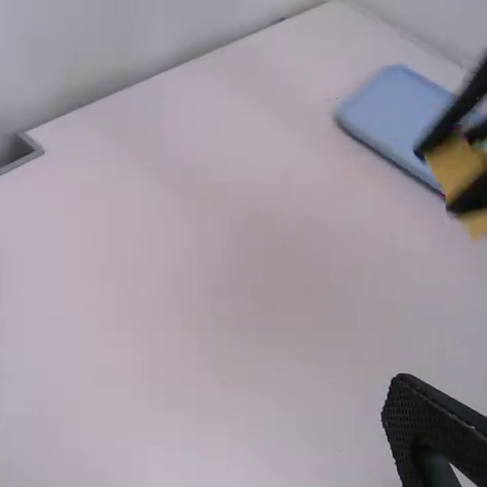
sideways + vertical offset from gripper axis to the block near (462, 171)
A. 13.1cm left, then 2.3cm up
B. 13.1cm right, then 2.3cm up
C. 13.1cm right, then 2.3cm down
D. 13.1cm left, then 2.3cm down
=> B. 13.1cm right, then 2.3cm up
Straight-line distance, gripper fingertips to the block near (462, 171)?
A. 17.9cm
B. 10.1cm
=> A. 17.9cm
